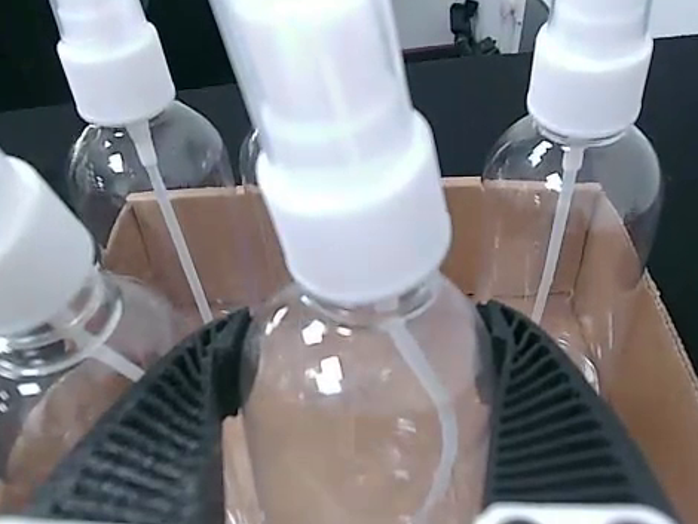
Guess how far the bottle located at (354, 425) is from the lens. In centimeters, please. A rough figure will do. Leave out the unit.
10
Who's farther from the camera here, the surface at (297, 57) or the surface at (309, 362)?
surface at (309, 362)
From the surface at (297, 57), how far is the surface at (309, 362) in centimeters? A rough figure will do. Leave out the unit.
5
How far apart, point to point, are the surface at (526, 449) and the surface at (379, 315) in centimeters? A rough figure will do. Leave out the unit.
3
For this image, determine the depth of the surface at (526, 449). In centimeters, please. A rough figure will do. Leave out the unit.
9
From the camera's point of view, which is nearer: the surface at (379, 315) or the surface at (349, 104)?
surface at (349, 104)
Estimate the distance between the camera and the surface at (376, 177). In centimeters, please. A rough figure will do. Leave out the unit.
8
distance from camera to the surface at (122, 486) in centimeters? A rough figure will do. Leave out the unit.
8
